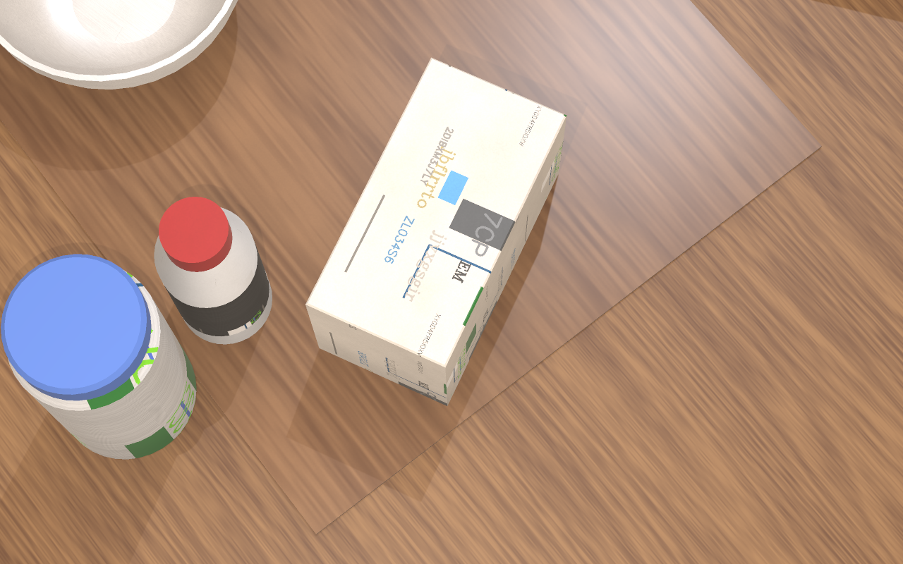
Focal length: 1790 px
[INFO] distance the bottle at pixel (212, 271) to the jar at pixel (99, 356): 7.3 cm
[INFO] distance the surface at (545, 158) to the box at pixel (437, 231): 6.0 cm
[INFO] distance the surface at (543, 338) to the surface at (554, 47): 15.3 cm
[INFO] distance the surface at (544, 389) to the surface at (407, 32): 19.7 cm
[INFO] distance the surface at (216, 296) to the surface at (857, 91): 34.2 cm
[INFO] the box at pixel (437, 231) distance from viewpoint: 79.4 cm
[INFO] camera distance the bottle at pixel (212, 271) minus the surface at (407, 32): -13.1 cm
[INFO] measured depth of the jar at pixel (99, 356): 72.5 cm
